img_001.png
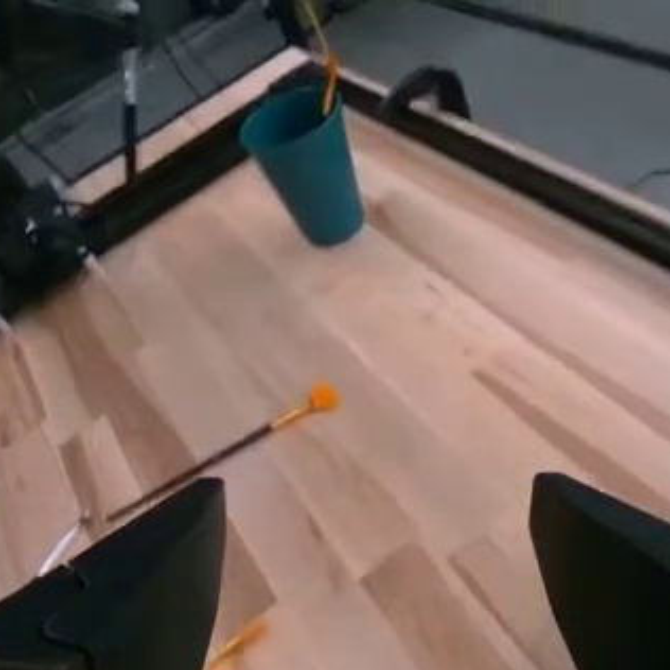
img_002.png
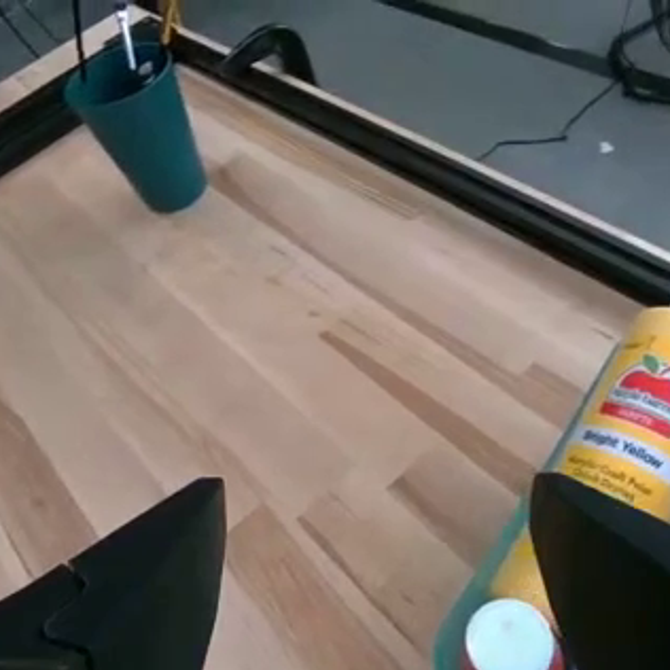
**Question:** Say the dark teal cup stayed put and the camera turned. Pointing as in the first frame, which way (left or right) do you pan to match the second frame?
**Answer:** Right.

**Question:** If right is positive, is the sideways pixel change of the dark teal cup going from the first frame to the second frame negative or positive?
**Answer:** Negative.

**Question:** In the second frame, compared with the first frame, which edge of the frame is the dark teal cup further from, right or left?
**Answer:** Right.

